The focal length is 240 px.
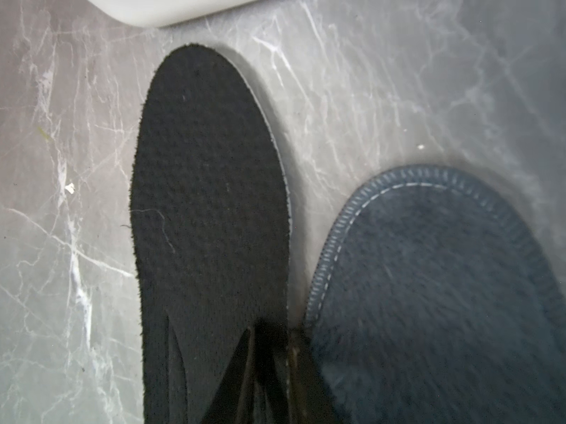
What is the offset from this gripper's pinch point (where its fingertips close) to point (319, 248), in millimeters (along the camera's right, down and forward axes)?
(19, -35, 4)

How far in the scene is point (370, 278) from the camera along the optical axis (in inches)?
3.53

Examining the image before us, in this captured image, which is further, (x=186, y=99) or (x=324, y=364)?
(x=186, y=99)

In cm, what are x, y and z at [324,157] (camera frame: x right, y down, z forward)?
(1.7, -2.2, 10.1)

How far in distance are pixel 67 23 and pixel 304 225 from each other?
18.9 centimetres

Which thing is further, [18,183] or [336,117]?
[18,183]

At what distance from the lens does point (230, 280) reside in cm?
10.4

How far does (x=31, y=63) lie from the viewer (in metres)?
0.147

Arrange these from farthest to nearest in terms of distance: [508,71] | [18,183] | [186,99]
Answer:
[18,183] → [186,99] → [508,71]

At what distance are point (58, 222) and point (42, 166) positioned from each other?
0.037 m

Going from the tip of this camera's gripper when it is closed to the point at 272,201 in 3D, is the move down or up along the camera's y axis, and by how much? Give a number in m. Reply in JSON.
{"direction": "up", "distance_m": 0.053}

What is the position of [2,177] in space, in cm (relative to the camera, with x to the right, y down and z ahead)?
(-19.2, -2.2, 15.1)

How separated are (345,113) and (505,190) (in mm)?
61

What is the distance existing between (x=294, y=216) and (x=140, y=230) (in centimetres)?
8.0

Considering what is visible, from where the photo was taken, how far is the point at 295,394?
0.067 metres

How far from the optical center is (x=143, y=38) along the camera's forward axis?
0.125m

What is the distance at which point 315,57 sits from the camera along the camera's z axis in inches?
4.04

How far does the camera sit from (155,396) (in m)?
0.115

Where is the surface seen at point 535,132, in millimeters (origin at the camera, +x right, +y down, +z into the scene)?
(85, -25, 85)

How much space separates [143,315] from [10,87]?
178mm

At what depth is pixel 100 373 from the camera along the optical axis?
0.415ft

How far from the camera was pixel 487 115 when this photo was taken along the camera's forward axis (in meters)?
0.088

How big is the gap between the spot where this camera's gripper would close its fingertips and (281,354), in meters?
0.005

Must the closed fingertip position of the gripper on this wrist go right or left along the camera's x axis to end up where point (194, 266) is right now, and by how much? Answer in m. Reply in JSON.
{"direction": "left", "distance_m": 0.037}

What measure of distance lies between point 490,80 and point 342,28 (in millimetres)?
58

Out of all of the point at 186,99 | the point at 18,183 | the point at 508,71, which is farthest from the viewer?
the point at 18,183

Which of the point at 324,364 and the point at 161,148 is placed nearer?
the point at 324,364
